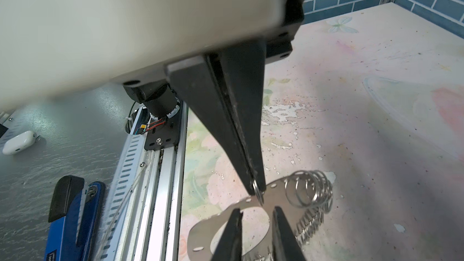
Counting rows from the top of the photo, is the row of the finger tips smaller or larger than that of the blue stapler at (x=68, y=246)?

smaller

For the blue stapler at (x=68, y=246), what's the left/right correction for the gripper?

left 26.4 cm

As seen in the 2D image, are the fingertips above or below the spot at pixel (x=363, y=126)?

below

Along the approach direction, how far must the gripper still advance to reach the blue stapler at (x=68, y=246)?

9.0 cm

